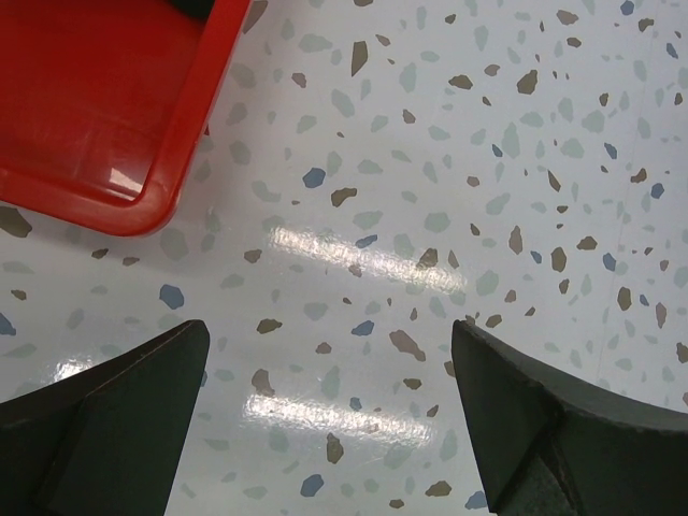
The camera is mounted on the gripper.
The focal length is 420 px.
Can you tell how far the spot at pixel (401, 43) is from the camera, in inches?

roughly 11.6 in

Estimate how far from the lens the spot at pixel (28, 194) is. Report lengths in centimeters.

roughly 16.2 cm

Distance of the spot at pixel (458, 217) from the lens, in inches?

roughly 11.8 in

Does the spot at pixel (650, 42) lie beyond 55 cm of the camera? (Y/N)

N

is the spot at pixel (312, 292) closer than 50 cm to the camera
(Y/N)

Y

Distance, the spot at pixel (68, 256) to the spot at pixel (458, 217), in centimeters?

roughly 24.6 cm

